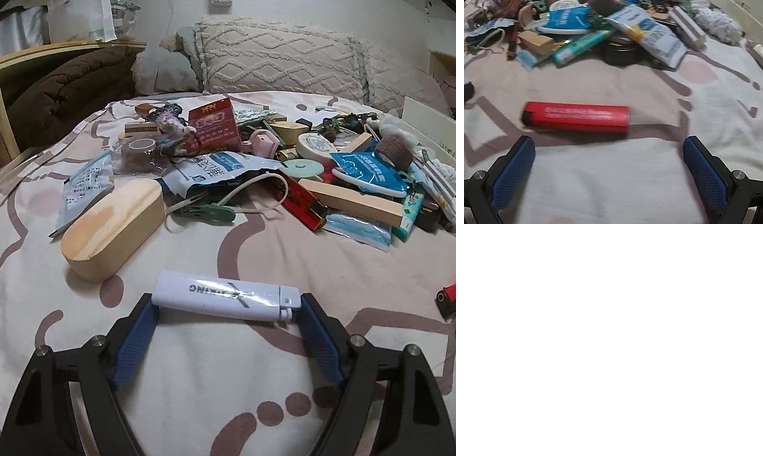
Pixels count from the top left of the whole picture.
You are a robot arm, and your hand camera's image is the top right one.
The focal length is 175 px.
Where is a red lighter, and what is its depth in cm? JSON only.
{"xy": [576, 117], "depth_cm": 11.3}
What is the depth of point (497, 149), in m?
0.099
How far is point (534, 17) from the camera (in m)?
0.273
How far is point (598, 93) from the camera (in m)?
0.142
